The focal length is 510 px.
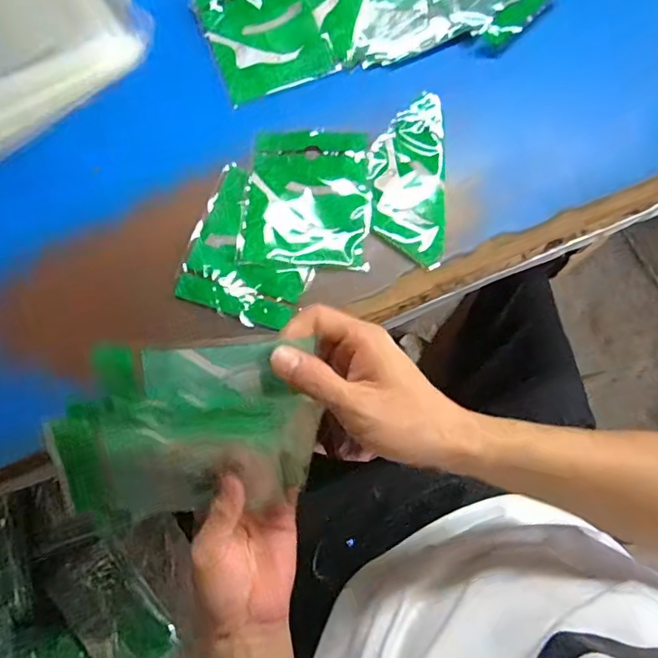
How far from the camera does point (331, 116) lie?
18.51 inches

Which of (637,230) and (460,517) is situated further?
(637,230)

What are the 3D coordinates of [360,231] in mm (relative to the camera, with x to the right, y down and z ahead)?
(27, -83, 431)

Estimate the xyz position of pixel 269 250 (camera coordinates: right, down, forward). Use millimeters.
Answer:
(-51, -67, 433)

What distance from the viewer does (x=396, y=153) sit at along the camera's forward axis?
45.1cm

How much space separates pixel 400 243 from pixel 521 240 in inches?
4.13

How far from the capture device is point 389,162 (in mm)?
450

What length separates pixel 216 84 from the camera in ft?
1.577

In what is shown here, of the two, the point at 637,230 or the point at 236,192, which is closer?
the point at 236,192

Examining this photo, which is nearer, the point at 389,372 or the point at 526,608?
the point at 389,372

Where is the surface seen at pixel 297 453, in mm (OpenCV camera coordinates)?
(-24, 96, 394)

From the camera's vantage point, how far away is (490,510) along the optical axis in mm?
458

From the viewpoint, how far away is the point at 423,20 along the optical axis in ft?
1.591

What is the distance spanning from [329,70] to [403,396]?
0.336m

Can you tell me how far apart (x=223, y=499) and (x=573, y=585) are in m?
0.257

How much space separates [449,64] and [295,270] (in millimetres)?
251

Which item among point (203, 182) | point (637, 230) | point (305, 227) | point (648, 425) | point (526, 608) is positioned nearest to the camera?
point (526, 608)

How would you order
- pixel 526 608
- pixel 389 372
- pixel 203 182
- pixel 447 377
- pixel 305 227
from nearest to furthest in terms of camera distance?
pixel 389 372, pixel 526 608, pixel 305 227, pixel 203 182, pixel 447 377

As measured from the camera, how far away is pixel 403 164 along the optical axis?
448mm

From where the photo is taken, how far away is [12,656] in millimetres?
941

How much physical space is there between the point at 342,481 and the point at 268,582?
0.186m

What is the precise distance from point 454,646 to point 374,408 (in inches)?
7.36

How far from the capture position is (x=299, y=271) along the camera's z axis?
0.428m
